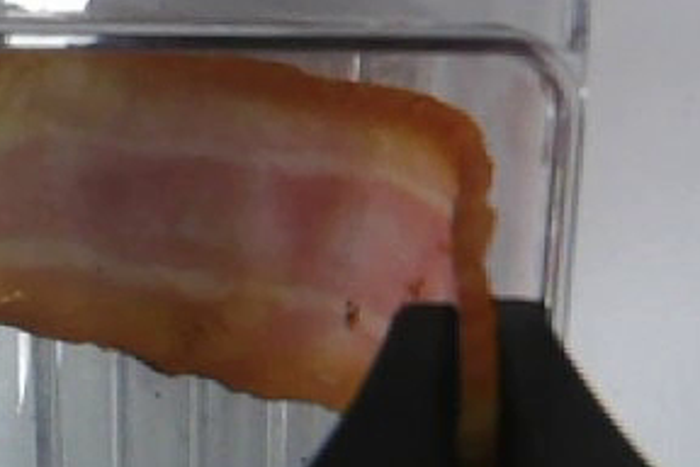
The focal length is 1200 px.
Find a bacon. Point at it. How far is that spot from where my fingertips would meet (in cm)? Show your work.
Where the fingertips would meet: pixel (460, 387), depth: about 12.1 cm
Bacon: pixel (200, 212), depth: about 16.0 cm
Forward = object depth - fingertip depth = 16.0 - 12.1 = 3.9 cm
Right of the fingertips: about -3.5 cm
Down from the fingertips: about -1.3 cm
Distance = sqrt(forward^2 + right^2 + down^2) = sqrt(3.9^2 + (-3.5)^2 + (-1.3)^2) = 5.4 cm
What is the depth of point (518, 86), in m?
0.175
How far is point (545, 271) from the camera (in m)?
0.183
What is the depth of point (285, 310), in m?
0.160
